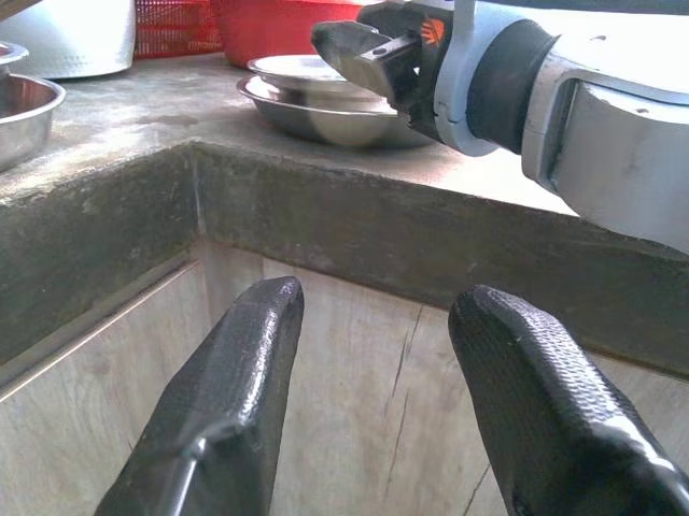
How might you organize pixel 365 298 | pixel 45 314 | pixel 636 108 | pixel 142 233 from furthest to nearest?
pixel 365 298 > pixel 142 233 > pixel 45 314 > pixel 636 108

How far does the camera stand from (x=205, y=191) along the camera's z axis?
1.027ft

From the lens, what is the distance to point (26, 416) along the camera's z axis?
0.239 metres

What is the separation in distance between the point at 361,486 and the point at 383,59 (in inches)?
16.36

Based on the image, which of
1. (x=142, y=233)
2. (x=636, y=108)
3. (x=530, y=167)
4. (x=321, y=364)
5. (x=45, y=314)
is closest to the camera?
(x=636, y=108)

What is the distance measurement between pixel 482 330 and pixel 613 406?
28 millimetres

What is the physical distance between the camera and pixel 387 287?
291 millimetres

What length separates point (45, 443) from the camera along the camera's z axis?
0.839ft

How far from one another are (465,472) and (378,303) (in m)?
0.184

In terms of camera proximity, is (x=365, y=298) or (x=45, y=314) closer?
(x=45, y=314)

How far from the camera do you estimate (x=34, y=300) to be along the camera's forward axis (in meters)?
0.223

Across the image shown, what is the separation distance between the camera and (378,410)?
1.262 ft

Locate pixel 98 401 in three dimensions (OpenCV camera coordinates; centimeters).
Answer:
(-16.2, 9.5, 28.5)

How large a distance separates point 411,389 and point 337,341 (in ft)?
0.236

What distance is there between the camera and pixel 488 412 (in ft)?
0.266

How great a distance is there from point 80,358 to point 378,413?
0.238 metres

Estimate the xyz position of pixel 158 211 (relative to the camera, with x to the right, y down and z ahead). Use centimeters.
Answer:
(-12.3, -3.0, 28.7)

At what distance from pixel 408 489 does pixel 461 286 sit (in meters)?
0.262

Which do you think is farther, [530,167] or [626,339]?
[626,339]

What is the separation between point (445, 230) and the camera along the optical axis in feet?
0.829

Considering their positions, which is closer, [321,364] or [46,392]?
[46,392]

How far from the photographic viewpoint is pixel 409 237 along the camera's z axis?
0.264m

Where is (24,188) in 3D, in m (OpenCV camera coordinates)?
(-0.156, -0.033, 0.211)
